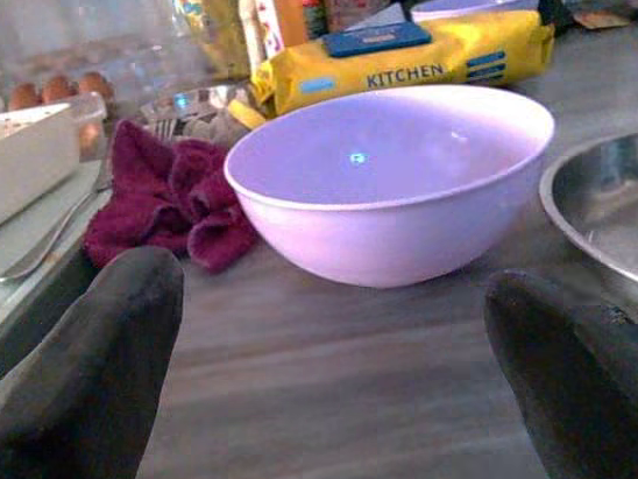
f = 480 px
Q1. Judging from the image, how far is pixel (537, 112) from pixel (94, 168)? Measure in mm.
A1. About 333 millimetres, straight-line.

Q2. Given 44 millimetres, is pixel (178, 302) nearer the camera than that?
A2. No.

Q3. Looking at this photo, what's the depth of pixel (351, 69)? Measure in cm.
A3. About 38.5 centimetres from the camera.

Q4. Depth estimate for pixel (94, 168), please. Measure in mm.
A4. 386 millimetres or so.

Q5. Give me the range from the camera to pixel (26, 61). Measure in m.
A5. The camera is 0.721 metres from pixel (26, 61).

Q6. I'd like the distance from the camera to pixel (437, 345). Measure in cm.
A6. I'd say 18.1 centimetres.

